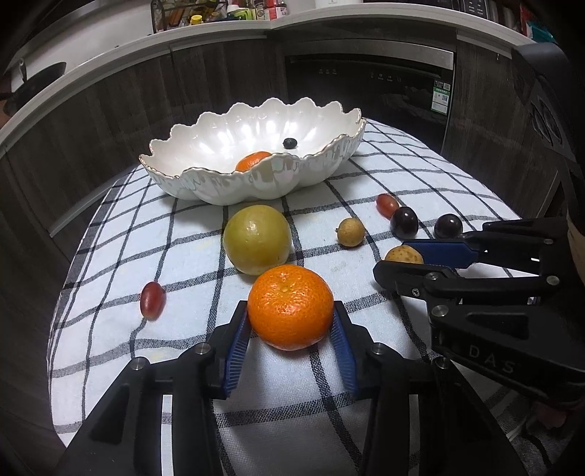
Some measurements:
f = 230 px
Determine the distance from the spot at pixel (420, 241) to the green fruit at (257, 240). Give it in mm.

About 109 millimetres.

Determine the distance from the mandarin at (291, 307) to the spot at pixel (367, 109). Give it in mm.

About 678 millimetres.

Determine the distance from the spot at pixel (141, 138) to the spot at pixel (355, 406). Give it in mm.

About 767 millimetres.

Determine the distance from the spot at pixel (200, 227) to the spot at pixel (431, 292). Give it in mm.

About 204 millimetres.

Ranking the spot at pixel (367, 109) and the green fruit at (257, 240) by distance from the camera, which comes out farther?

Farther: the spot at pixel (367, 109)

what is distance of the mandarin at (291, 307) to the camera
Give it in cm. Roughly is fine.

That's 10 centimetres.

